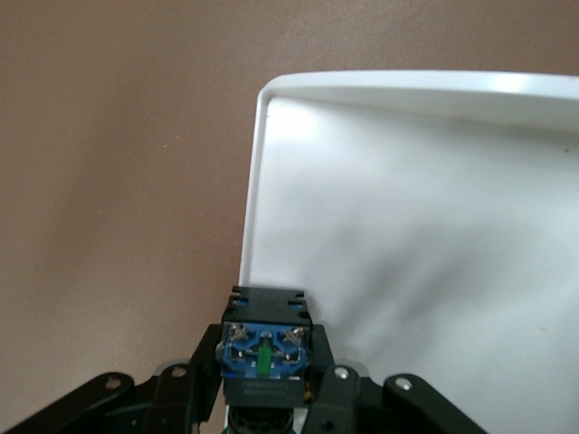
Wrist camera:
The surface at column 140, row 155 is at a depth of 25 cm.
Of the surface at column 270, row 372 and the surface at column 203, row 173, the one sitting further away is the surface at column 203, row 173.
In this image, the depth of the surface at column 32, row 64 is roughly 25 cm.
